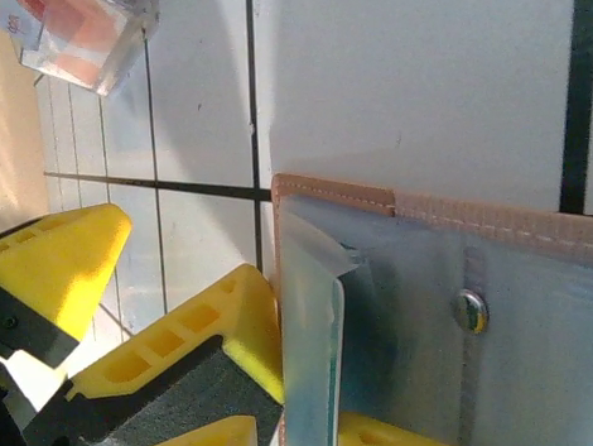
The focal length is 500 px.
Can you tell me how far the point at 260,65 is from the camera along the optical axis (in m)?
0.152

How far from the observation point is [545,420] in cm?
7.9

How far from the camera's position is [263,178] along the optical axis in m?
0.157

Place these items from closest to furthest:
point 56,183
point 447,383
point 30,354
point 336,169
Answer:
point 447,383 → point 336,169 → point 30,354 → point 56,183

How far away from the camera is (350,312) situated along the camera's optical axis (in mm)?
109

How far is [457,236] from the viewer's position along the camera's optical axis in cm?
9.2

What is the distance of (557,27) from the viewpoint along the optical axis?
0.079 metres

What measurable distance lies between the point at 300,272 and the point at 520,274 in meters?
0.047

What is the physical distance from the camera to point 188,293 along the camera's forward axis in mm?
222

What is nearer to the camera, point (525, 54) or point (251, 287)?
point (525, 54)

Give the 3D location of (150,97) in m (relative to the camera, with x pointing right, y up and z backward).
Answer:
(-0.069, 0.059, -0.237)

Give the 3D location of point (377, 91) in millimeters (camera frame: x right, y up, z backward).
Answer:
(18, 29, -112)

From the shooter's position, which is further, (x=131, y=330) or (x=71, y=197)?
(x=71, y=197)

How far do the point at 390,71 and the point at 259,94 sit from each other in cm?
5.6

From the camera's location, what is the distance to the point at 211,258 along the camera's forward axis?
0.644 ft

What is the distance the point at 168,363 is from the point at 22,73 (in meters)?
0.642

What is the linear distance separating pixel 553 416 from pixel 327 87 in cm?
8.7
